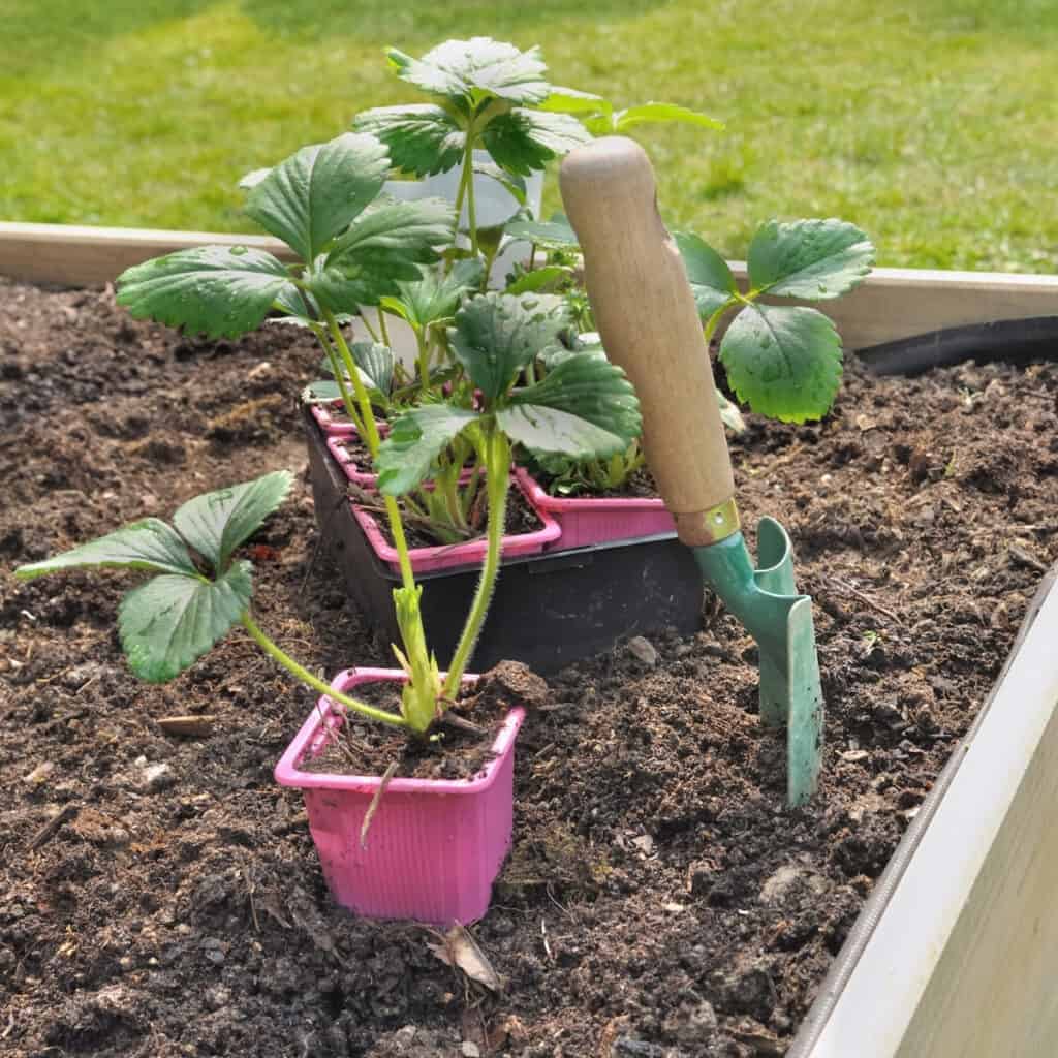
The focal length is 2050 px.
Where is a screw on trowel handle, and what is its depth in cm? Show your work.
Position in the image: (652, 331)
Edges: (595, 143), (715, 539)
Span in pixels = sqrt((715 - 595)^2 + (539 - 143)^2) = 414 px
Physical span ≈ 11.8 cm
Distance from the camera = focal length * physical span / span in pixels = 2050 * 11.8 / 414 = 58.4 cm
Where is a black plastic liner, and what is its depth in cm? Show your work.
Position in the image: (524, 590)
Edges: (327, 546), (698, 622)
Span in pixels = sqrt((698 - 327)^2 + (622 - 546)^2) = 379 px
Physical span ≈ 13.1 cm
Distance from the camera = focal length * physical span / span in pixels = 2050 * 13.1 / 379 = 70.9 cm
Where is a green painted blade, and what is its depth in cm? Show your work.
Position in the image: (775, 644)
Edges: (741, 533), (814, 791)
Span in pixels = sqrt((814 - 741)^2 + (791 - 533)^2) = 268 px
Physical span ≈ 8.3 cm
Distance from the camera = focal length * physical span / span in pixels = 2050 * 8.3 / 268 = 63.5 cm
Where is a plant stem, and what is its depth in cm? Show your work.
Position in the image: (372, 446)
Edges: (328, 309), (412, 586)
Span in pixels = sqrt((412 - 328)^2 + (586 - 309)^2) = 289 px
Physical span ≈ 8.6 cm
Distance from the camera = focal length * physical span / span in pixels = 2050 * 8.6 / 289 = 61.0 cm
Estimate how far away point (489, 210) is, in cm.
81.8
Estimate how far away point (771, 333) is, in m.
0.686
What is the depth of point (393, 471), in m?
0.538
